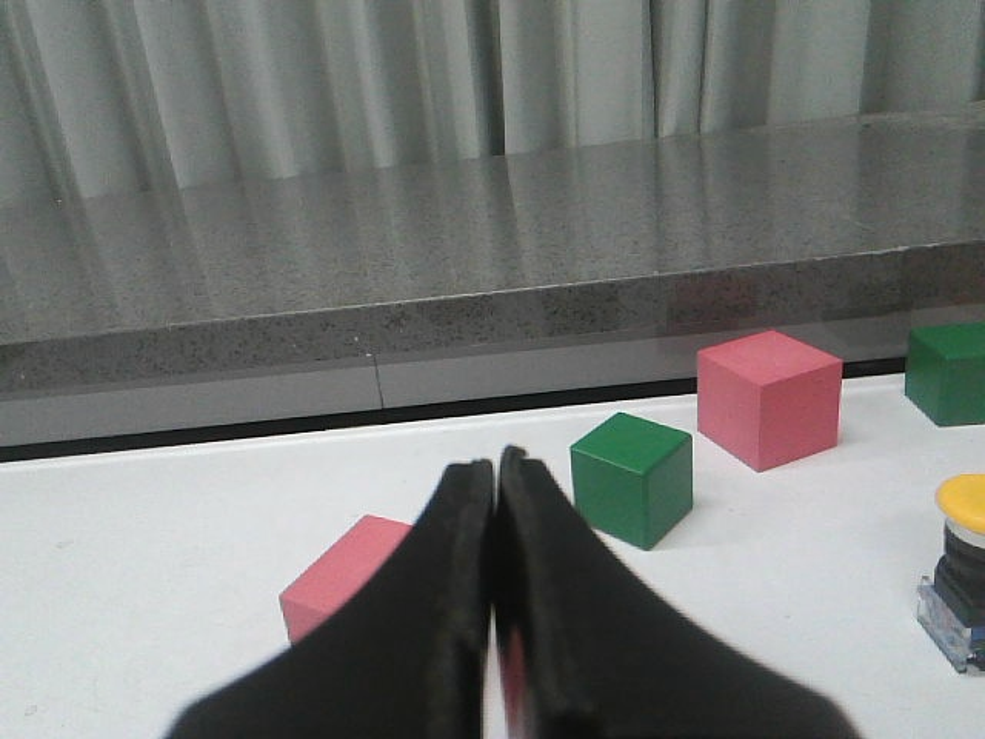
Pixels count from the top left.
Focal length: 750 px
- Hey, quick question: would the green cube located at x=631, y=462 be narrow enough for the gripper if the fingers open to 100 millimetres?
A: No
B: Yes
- B
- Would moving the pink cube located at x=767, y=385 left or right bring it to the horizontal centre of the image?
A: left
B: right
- A
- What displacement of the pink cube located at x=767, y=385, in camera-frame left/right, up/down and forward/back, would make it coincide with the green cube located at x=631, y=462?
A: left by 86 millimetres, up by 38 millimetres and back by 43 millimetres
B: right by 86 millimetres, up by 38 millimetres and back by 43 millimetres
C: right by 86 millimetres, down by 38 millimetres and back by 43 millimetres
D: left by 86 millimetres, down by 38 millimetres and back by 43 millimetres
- D
